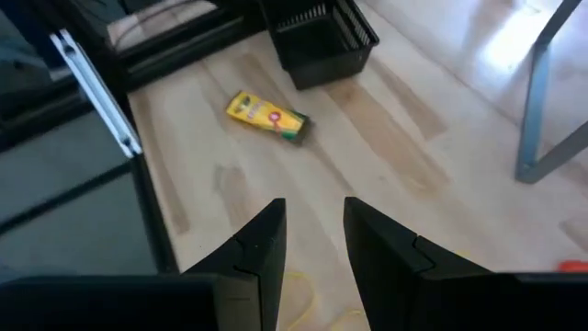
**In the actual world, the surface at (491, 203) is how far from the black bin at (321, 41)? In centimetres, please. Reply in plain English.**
From the surface at (491, 203) to the black bin at (321, 41) it is 29.1 centimetres.

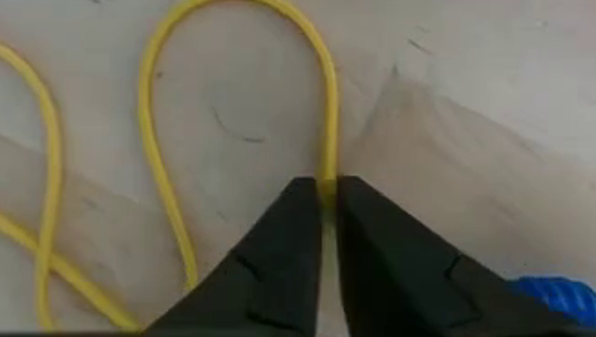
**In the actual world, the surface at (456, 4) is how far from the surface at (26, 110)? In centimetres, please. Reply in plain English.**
From the surface at (456, 4) to the surface at (26, 110) it is 8.1 centimetres.

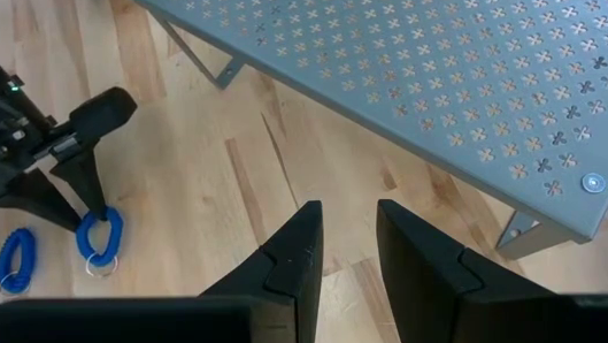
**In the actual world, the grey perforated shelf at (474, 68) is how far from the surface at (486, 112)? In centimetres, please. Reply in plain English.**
From the grey perforated shelf at (474, 68) to the surface at (486, 112) it is 2.7 centimetres.

